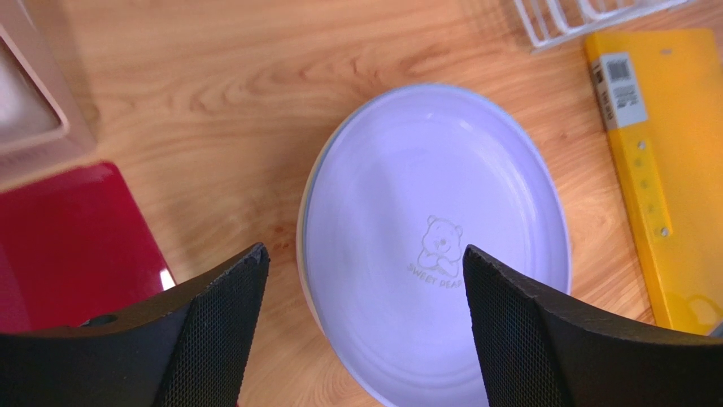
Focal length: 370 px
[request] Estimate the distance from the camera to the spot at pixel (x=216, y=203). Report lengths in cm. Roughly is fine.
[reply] The distance between the lens and the spot at pixel (x=216, y=203) is 23cm.
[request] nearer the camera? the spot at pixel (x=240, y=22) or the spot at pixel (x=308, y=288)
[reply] Comparing the spot at pixel (x=240, y=22) with the spot at pixel (x=308, y=288), the nearer to the camera is the spot at pixel (x=308, y=288).
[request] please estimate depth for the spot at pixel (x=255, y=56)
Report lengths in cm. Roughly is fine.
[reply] The spot at pixel (x=255, y=56) has a depth from the camera of 25cm.
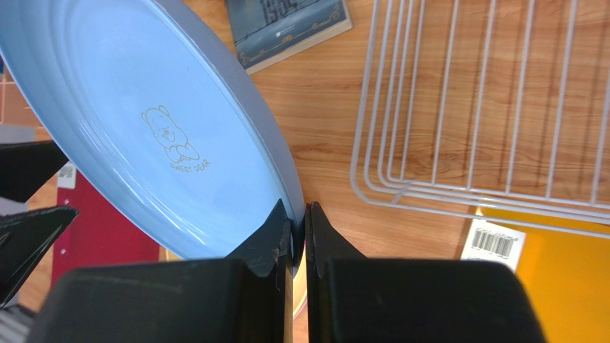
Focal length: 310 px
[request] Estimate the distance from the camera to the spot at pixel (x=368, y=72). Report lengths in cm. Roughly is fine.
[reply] The distance between the lens and the spot at pixel (x=368, y=72) is 34cm.
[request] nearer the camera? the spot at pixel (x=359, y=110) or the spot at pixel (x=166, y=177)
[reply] Comparing the spot at pixel (x=359, y=110) with the spot at pixel (x=166, y=177), the nearer to the camera is the spot at pixel (x=166, y=177).
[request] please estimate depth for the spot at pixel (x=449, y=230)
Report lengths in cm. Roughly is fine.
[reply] The spot at pixel (x=449, y=230) has a depth from the camera of 31cm.
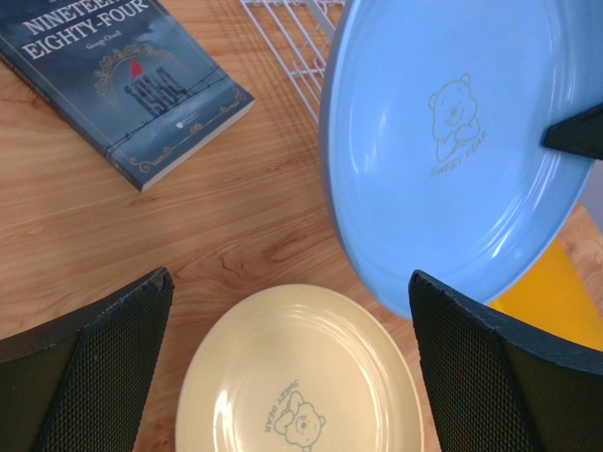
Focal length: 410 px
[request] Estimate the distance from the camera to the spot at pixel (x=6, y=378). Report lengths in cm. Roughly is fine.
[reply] The distance between the lens and the spot at pixel (x=6, y=378) is 6cm.
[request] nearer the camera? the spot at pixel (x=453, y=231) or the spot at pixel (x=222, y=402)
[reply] Comparing the spot at pixel (x=453, y=231) with the spot at pixel (x=222, y=402), the nearer to the camera is the spot at pixel (x=453, y=231).
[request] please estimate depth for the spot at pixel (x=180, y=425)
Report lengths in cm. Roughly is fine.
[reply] The spot at pixel (x=180, y=425) has a depth from the camera of 26cm.
